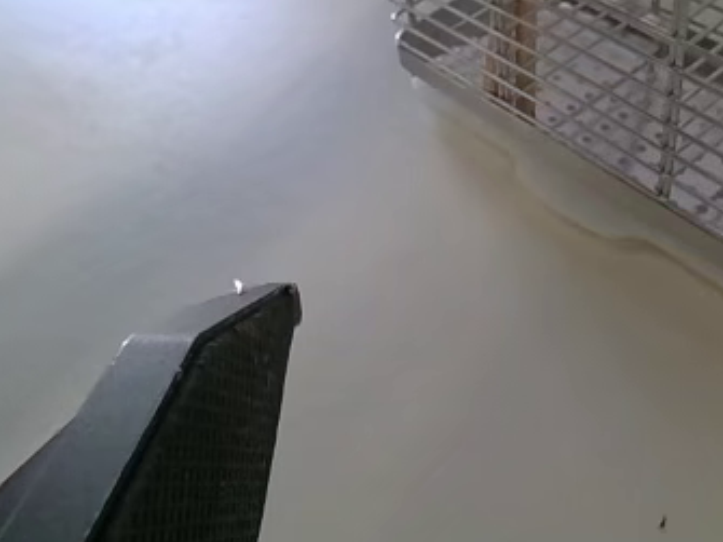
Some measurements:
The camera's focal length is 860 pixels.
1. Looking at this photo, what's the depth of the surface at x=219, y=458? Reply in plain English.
The surface at x=219, y=458 sits about 79 mm away.
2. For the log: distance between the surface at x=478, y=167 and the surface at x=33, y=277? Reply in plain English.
Estimated: 172 mm.
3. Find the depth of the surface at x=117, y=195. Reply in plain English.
The depth is 353 mm.
